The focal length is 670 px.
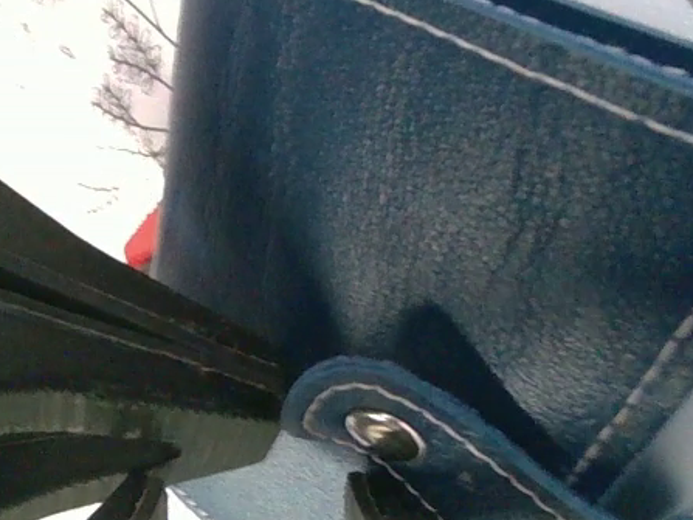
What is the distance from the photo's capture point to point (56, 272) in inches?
2.97

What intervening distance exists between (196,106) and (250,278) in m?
0.03

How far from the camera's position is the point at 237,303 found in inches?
3.88

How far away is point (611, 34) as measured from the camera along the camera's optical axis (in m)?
0.07

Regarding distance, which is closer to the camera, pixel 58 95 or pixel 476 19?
pixel 476 19

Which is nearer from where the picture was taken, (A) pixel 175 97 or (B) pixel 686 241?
(B) pixel 686 241

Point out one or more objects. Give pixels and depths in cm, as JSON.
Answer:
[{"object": "snap strap", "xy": [383, 432], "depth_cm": 8.2}]

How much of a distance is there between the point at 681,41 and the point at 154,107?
3.42 inches

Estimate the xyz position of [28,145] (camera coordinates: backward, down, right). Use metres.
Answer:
(-0.156, -0.029, -0.079)

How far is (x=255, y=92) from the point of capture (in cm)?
8.1

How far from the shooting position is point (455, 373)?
0.08 metres

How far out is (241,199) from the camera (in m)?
0.09

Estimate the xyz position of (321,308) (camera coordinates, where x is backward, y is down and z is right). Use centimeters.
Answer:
(-8.7, 0.6, -0.3)

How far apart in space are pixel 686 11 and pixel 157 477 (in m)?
0.08

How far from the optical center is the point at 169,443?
3.30 inches

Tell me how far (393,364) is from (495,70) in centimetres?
3.5

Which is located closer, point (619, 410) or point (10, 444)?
point (619, 410)

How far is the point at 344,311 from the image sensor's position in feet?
0.28
